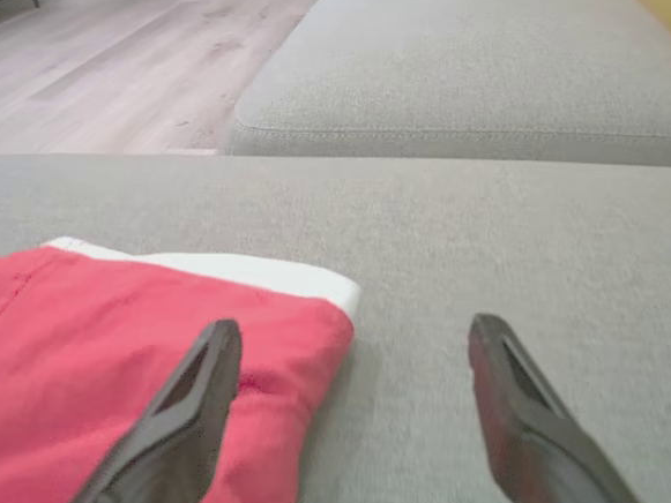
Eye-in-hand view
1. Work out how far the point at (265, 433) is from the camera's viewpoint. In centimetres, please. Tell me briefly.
The point at (265, 433) has a depth from the camera of 18.6 cm.
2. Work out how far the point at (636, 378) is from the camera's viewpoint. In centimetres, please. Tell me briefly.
The point at (636, 378) has a depth from the camera of 23.6 cm.
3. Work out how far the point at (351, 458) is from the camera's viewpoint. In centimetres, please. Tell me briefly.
The point at (351, 458) has a depth from the camera of 21.3 cm.
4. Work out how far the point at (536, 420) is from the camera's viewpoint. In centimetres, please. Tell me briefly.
The point at (536, 420) has a depth from the camera of 7.9 cm.
